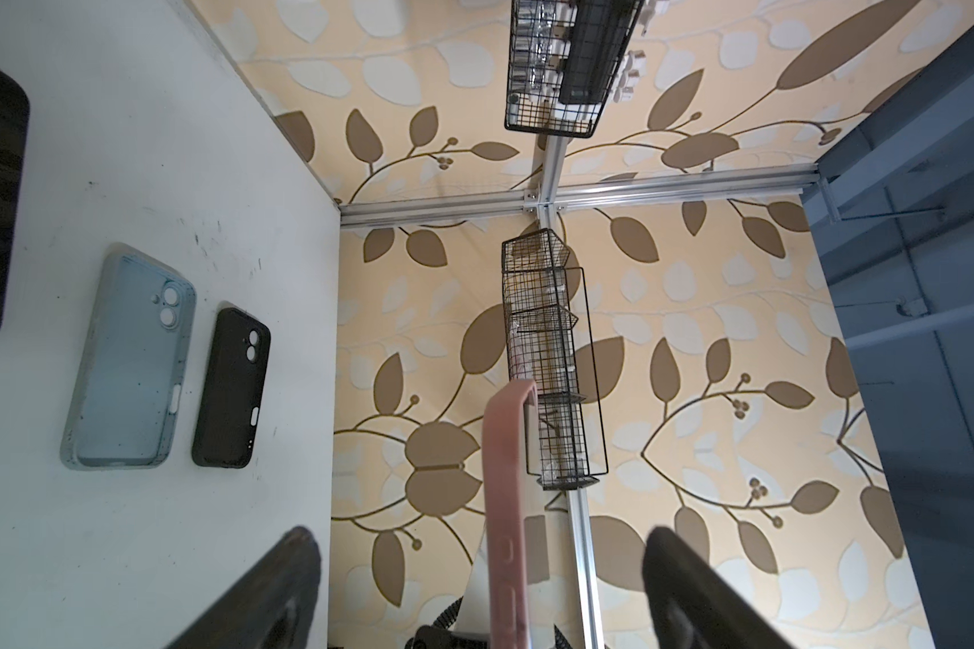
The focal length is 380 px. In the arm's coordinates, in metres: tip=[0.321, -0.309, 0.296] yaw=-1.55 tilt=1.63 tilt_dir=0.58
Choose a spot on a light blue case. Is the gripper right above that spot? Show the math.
Light blue case: at (126, 356)
Going straight down, the gripper lands at: (479, 552)
Offset right in the picture ~ -0.082 m
Offset up in the picture ~ 0.196 m
Picture right, in the arm's axes = (cos(yaw), sin(yaw)) = (cos(-1.55), sin(-1.55)) = (0.021, -1.000)
Picture up, in the arm's axes = (-sin(yaw), cos(yaw)) = (1.000, 0.021)
Move = offset right * picture right + offset up * picture up = -0.082 * (0.021, -1.000) + 0.196 * (1.000, 0.021) = (0.194, 0.086) m
New position = tip + move = (0.321, -0.309) + (0.194, 0.086) = (0.515, -0.223) m
Distance to move = sqrt(0.194**2 + 0.086**2) = 0.212 m
Lined up (within 0.02 m)? 0.212 >= 0.02, so no
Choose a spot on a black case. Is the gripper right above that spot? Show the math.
Black case: at (231, 387)
Going straight down, the gripper lands at: (479, 552)
Offset right in the picture ~ -0.056 m
Offset up in the picture ~ 0.306 m
Picture right, in the arm's axes = (cos(yaw), sin(yaw)) = (cos(-1.55), sin(-1.55)) = (0.021, -1.000)
Picture up, in the arm's axes = (-sin(yaw), cos(yaw)) = (1.000, 0.021)
Move = offset right * picture right + offset up * picture up = -0.056 * (0.021, -1.000) + 0.306 * (1.000, 0.021) = (0.305, 0.062) m
New position = tip + move = (0.321, -0.309) + (0.305, 0.062) = (0.626, -0.247) m
Distance to move = sqrt(0.305**2 + 0.062**2) = 0.311 m
Lined up (within 0.02 m)? 0.311 >= 0.02, so no
